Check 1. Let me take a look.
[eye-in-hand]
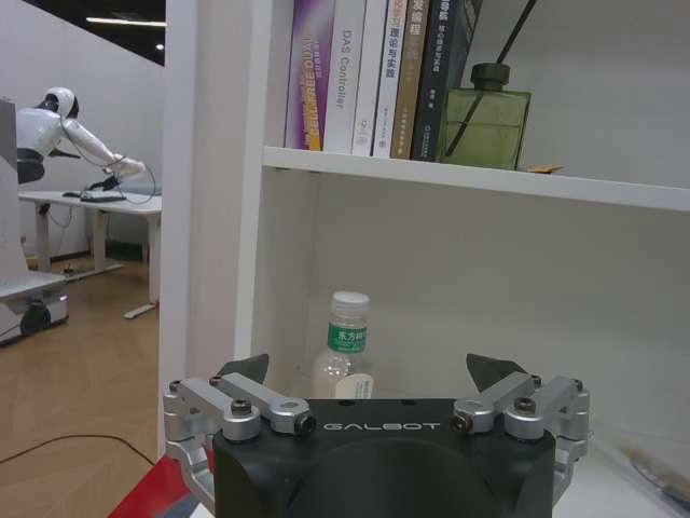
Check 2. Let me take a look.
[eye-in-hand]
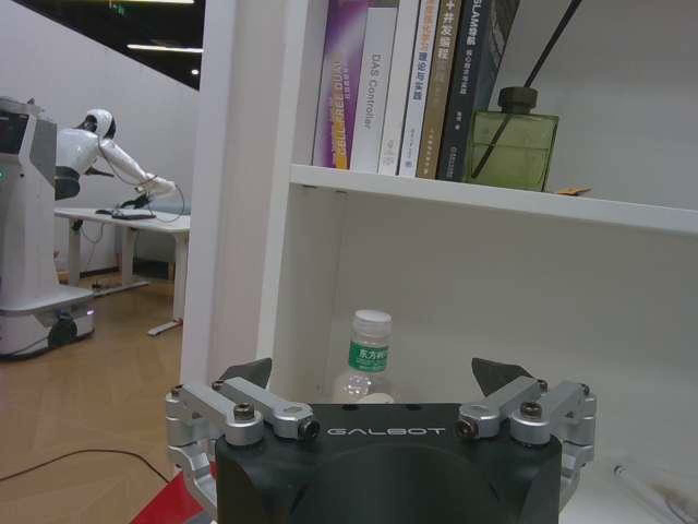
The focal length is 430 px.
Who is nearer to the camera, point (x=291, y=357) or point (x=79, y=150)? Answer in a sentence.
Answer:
That would be point (x=291, y=357).
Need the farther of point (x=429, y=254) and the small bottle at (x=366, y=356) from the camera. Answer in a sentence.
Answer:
Point (x=429, y=254) is further away.
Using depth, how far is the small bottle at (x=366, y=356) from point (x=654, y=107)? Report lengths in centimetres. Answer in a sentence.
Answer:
It comes to 48.5 cm.
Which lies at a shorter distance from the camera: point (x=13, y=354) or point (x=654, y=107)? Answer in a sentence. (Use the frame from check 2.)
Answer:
It looks like point (x=654, y=107) is nearer.
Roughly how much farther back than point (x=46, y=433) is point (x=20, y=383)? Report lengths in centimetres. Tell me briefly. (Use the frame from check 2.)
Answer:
About 33.1 cm further away.
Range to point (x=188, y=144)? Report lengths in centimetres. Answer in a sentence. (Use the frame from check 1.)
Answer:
I'd say 65.4 cm.
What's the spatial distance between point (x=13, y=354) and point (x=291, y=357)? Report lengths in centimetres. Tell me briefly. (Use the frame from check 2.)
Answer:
Estimated: 237.9 cm.
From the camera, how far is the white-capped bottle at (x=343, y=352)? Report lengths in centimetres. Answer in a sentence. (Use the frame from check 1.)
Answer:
It's roughly 44.0 cm from the lens.
